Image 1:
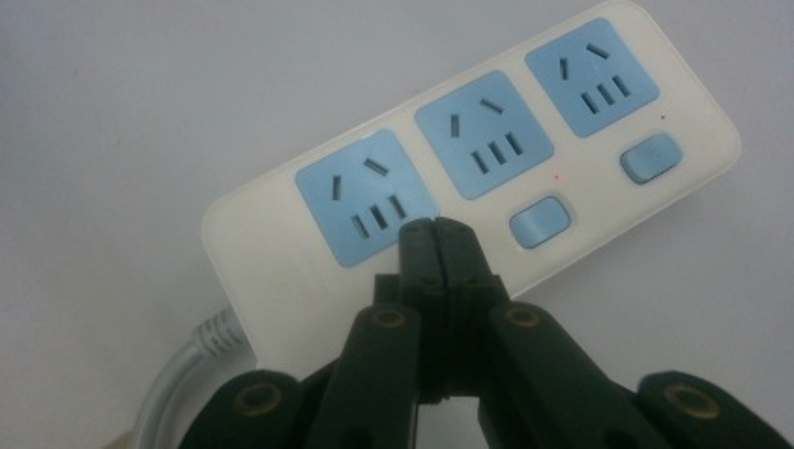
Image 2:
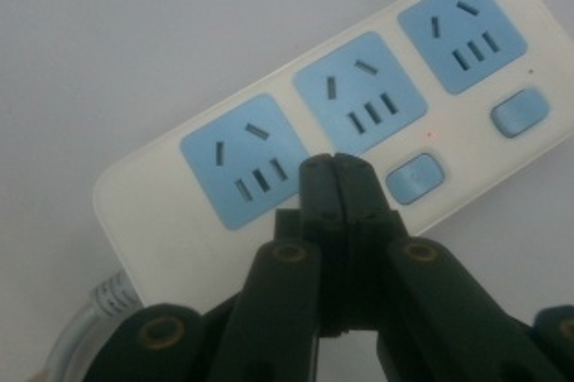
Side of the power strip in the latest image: right.
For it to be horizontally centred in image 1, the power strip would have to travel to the left.
